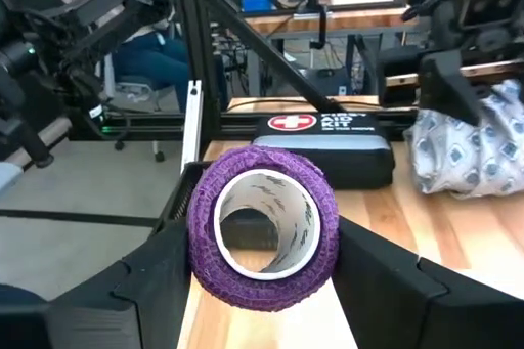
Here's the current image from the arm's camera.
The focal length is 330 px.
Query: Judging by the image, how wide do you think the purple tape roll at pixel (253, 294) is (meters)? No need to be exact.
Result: 0.04 meters
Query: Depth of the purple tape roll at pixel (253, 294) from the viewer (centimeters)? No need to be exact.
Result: The camera is 9 centimeters from the purple tape roll at pixel (253, 294).
